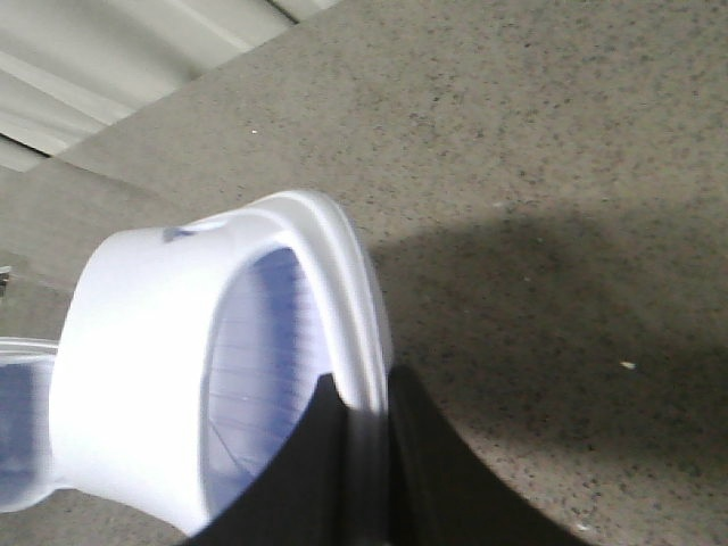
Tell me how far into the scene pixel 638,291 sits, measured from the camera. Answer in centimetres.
23.6
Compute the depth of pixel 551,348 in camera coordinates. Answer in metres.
0.253
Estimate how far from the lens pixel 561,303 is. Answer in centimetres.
25.7
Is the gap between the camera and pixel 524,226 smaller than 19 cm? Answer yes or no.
no
